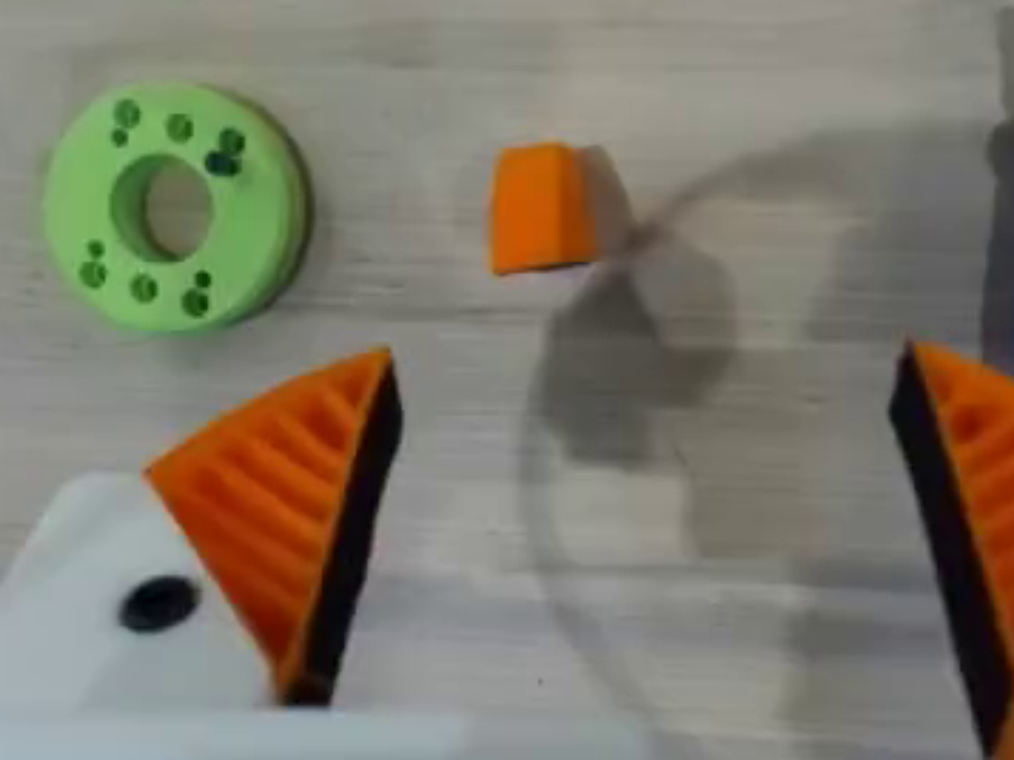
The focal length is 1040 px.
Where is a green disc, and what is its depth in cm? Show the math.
Position in the image: (152, 126)
Edges: (44, 207), (309, 207)
Size in pixels = 309 - 44 = 265 px
True size ~ 9.2 cm
Depth = focal length * true size / size in pixels = 1040 * 9.2 / 265 = 36.1 cm
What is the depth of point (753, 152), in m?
0.364
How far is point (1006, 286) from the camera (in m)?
0.360
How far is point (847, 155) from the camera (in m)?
0.362
